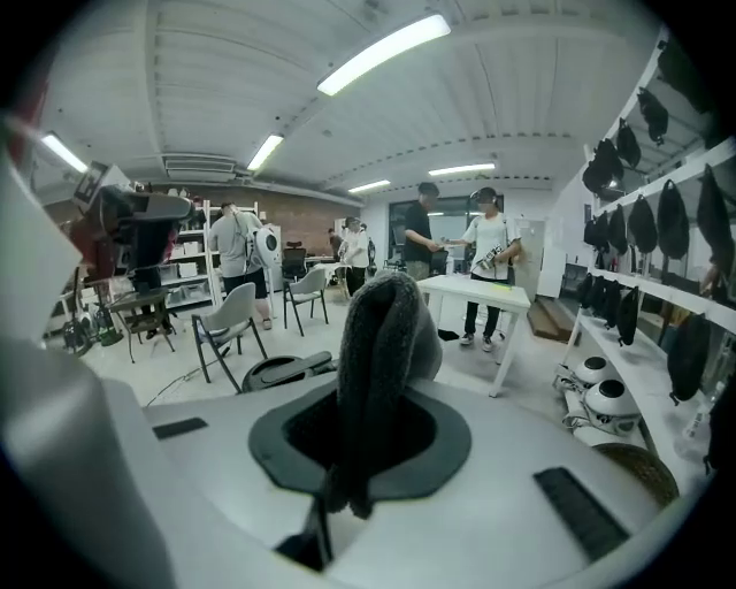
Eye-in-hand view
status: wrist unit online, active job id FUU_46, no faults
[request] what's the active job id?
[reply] FUU_46
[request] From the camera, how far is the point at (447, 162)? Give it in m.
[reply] From the viewpoint of this photo, the point at (447, 162) is 2.91 metres away.
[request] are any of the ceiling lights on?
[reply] yes, several are
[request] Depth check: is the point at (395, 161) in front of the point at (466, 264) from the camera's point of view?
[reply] Yes.
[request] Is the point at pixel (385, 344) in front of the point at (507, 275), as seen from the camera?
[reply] Yes.
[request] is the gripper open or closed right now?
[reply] looks closed
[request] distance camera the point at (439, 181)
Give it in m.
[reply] In camera coordinates, the point at (439, 181) has a depth of 3.95 metres.
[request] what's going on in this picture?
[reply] it's a fisheye view of a bright workshop with a few people standing around, some chairs and a white table, and rows of dark items hanging on white racks to the right.
